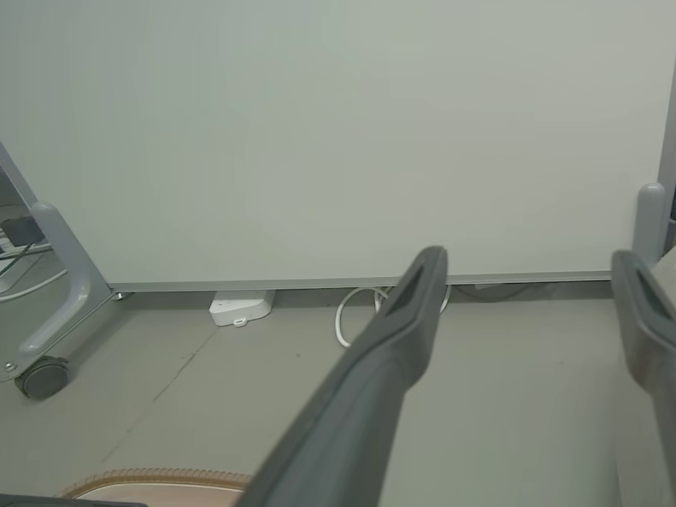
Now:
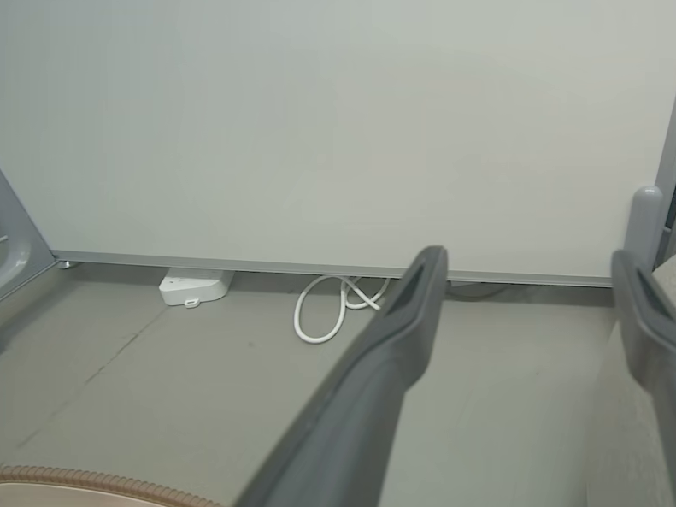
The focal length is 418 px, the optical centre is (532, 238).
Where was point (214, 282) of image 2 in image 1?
[259, 301]
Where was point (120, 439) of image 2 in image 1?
[192, 447]
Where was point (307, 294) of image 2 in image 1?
[344, 306]
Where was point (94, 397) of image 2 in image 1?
[163, 413]
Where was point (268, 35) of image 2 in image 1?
[299, 76]
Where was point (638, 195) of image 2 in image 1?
[643, 192]
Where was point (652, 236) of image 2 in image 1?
[659, 228]
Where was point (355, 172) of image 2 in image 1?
[382, 191]
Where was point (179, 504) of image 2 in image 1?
hidden
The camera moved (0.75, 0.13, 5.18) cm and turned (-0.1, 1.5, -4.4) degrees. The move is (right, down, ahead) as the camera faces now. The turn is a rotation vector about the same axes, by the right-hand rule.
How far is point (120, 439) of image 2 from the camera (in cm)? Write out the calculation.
Match in image 1: (192, 447)
Lens distortion: too large to triangulate
Depth ≈ 48.0 cm
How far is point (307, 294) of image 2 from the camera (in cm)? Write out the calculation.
Match in image 1: (344, 306)
Lens distortion: small
Without the rotation = (344, 306) rotated by (0.1, -1.5, 4.4) degrees = (326, 291)
Shift in x = 326 - 307 = 19 px
Pixels from centre = 326 - 532 = -206 px
Depth = (focal length × move right - pixels from centre × move ahead) / shift = (418 × 0.75 - (-206) × 5.18) / 19 = (313.5 - (-1067.08)) / 19 = 1380.58 / 19 = 72.7 cm
